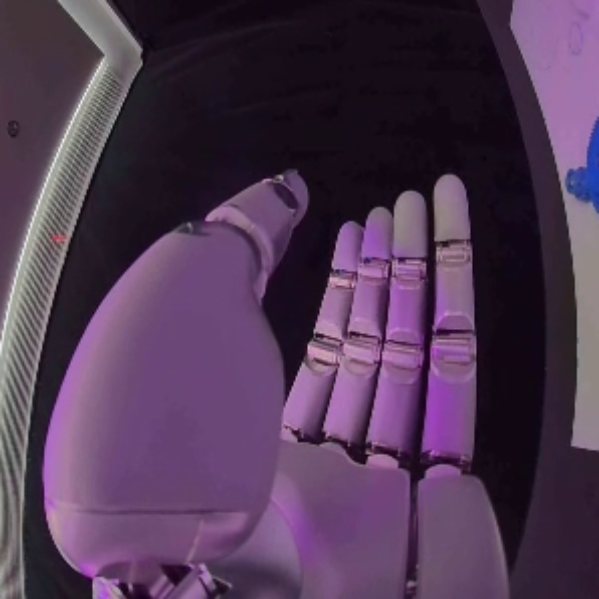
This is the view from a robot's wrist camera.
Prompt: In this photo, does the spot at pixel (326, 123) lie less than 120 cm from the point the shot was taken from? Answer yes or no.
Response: yes

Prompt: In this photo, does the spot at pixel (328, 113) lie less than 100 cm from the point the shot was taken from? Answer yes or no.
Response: yes

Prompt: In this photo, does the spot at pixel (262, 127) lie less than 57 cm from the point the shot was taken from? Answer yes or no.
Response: no

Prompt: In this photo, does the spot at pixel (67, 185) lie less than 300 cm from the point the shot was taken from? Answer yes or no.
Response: yes

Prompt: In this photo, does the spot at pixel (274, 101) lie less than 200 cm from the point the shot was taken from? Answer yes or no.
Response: yes

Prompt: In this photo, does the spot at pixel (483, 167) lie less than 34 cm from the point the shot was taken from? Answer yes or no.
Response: no

